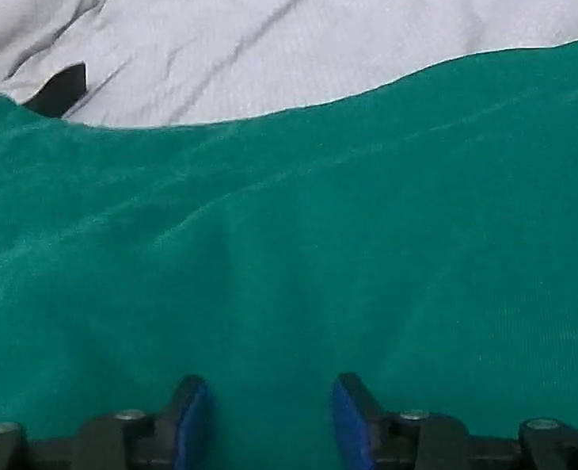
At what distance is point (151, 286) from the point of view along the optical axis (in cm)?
17.1

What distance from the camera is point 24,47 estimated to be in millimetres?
530

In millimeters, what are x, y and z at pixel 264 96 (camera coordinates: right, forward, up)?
(-16, 386, 93)

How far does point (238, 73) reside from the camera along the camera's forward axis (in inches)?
16.38

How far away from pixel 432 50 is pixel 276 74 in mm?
109

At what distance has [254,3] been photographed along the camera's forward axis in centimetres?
48.4

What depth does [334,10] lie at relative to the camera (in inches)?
17.44

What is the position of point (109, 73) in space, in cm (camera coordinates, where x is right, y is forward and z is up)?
(-15.1, 46.8, 13.8)

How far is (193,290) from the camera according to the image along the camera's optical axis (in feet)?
0.550

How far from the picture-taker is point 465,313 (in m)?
0.150

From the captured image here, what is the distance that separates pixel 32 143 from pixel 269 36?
0.222 metres

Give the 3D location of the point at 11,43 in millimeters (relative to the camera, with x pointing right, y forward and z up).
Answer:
(-280, 526, 198)

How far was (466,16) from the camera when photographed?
0.382 m

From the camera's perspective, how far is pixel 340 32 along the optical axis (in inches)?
16.47
